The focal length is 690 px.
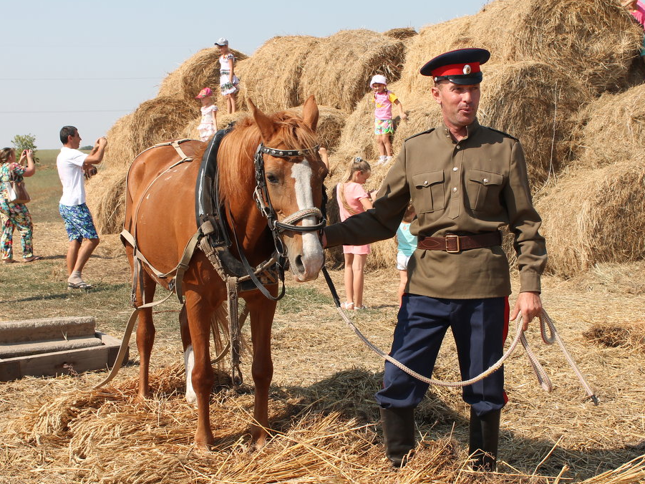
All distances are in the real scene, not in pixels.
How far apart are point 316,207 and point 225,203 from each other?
0.61 m

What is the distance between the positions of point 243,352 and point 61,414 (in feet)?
3.47

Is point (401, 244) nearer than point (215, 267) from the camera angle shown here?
No

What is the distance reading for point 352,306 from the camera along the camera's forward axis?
23.1 ft

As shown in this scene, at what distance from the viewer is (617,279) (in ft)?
24.3

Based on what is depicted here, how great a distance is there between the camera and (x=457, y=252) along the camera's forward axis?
2.75m

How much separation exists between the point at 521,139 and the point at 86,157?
17.3ft

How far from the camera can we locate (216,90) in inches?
525

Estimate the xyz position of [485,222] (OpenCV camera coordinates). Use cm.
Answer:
(65, -8, 276)

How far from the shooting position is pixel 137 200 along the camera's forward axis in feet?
14.8

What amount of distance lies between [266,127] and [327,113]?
26.8 ft

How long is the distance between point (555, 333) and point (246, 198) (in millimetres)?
1470

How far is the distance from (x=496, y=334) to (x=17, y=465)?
235 cm

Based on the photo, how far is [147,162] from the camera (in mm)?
4622

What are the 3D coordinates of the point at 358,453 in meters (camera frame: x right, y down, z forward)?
(0.16, 0.96, 3.11)

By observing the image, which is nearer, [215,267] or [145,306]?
[215,267]

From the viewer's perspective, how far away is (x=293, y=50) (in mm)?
12601

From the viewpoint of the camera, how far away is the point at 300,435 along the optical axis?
3.36 metres

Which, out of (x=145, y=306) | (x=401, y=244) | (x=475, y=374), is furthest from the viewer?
(x=401, y=244)

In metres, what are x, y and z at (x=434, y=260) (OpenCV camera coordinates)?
(0.46, 0.08, 2.80)

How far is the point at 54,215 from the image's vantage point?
692 inches

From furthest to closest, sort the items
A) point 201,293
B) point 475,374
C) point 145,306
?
point 145,306 → point 201,293 → point 475,374

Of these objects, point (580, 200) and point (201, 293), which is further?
point (580, 200)
